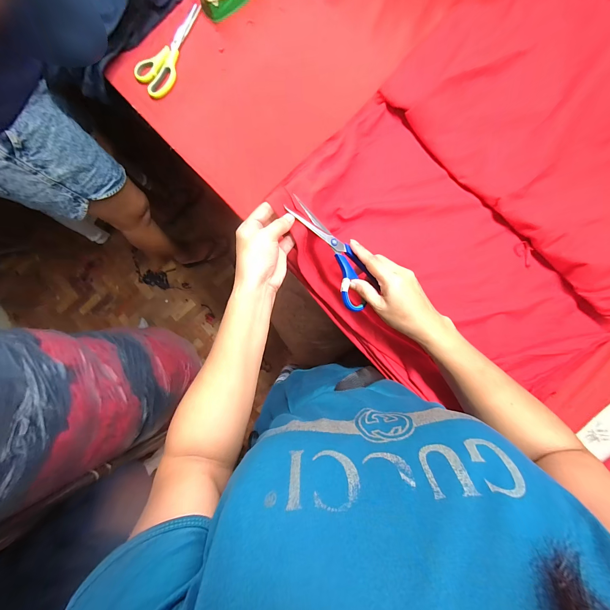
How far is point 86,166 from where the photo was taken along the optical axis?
0.617 meters

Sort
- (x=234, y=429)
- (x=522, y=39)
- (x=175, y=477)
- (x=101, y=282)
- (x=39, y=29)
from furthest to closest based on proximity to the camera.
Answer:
(x=101, y=282) → (x=39, y=29) → (x=522, y=39) → (x=234, y=429) → (x=175, y=477)

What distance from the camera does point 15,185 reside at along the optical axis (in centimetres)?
55.7

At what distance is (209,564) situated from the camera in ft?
0.492

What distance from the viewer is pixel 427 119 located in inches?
15.88

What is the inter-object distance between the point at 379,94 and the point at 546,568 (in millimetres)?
554

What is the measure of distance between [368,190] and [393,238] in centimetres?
8.8

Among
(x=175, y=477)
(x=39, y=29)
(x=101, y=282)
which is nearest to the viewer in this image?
(x=175, y=477)

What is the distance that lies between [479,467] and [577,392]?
330 millimetres

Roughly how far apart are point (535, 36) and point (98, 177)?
0.860m

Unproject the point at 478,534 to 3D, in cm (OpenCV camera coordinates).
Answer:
(10.0, 13.2, 15.3)

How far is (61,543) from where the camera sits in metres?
0.629

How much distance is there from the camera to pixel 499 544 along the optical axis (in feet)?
0.489

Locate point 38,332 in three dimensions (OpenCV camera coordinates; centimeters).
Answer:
(-60.5, 6.3, 60.5)

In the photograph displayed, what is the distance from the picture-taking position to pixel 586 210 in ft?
1.151

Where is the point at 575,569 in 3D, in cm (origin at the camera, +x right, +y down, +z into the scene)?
(13.9, 13.6, 13.7)

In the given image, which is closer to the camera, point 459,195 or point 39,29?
point 459,195

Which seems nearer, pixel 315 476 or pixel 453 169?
pixel 315 476

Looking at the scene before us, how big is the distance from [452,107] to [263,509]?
0.527 m

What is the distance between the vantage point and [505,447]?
210mm

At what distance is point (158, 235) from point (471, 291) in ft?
3.539

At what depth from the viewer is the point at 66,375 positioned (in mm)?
595

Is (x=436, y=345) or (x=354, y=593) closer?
(x=354, y=593)
